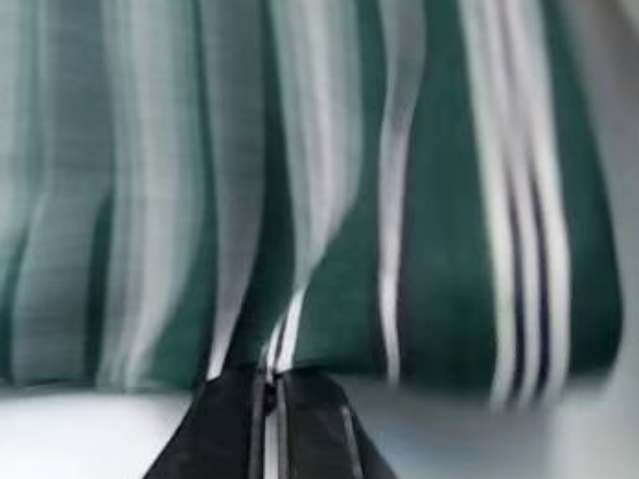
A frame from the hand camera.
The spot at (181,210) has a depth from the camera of 11 cm.
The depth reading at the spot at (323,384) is 8 cm.
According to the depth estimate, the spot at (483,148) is 11 cm from the camera.
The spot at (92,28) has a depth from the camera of 13 cm.
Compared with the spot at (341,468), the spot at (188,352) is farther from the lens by 4 cm.
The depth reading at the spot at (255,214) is 11 cm.
